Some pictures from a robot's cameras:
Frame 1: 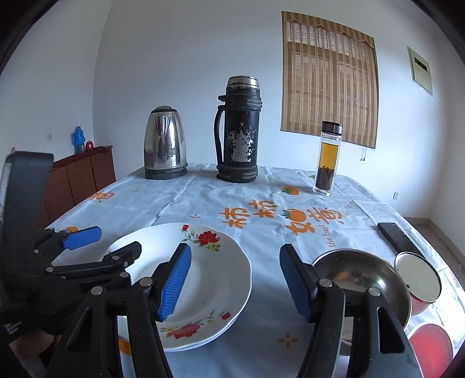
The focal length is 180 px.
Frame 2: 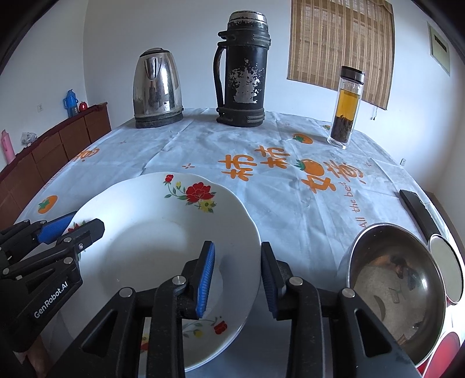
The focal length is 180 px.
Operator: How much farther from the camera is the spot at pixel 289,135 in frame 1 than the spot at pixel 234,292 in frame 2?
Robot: 157.0 cm
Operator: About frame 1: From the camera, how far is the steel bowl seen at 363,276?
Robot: about 14.9 cm
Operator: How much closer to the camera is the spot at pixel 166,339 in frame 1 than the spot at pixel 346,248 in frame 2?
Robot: 6.6 cm
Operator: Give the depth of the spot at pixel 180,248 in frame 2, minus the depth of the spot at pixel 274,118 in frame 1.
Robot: -146.6 cm
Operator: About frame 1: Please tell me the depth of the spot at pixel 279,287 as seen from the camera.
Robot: about 20.0 cm
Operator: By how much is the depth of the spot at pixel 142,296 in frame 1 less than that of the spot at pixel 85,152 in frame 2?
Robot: 27.8 cm
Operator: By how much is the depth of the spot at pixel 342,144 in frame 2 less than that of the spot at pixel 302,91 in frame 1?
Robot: 108.8 cm
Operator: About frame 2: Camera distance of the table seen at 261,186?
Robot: about 24.3 cm
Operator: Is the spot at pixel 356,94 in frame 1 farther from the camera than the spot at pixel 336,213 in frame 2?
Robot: yes
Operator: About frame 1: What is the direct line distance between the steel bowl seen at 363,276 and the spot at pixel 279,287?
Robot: about 10.5 cm
